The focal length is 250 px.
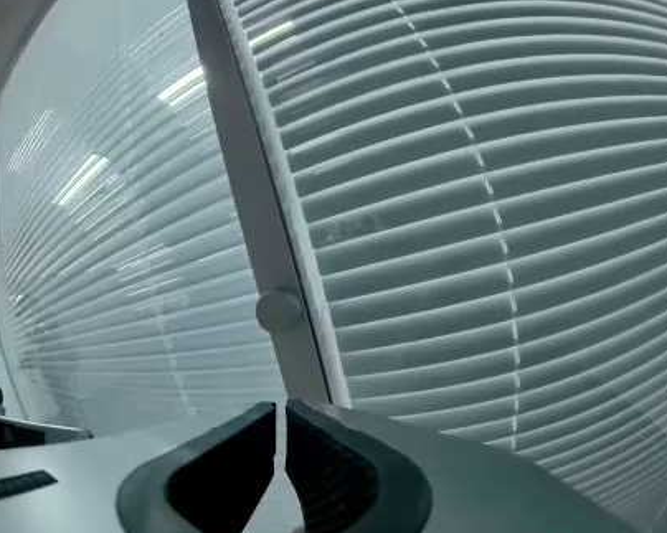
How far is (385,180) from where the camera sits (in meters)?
0.190

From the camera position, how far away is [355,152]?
0.192 metres

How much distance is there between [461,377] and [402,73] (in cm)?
25.3

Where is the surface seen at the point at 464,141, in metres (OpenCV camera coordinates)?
(0.103, -0.095, 0.178)

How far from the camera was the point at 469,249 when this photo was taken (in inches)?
7.37

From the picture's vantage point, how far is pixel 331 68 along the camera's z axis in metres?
0.189

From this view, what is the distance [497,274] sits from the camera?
184 millimetres

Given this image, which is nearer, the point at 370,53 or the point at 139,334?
the point at 370,53

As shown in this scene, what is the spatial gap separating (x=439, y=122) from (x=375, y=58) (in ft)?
0.259

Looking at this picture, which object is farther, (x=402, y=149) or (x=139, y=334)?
(x=139, y=334)

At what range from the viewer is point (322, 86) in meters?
0.192

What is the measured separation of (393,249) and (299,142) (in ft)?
0.384

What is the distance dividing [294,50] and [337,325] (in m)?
0.258

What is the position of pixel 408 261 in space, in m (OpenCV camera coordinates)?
(0.058, -0.004, 0.194)

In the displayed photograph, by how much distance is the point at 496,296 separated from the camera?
186 millimetres

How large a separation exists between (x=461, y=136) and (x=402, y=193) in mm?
67

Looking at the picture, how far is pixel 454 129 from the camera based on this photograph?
0.178 metres

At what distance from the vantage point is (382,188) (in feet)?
0.626

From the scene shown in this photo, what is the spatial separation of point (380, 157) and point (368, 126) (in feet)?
0.092

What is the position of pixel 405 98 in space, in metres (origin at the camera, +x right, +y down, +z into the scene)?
(0.062, -0.133, 0.182)
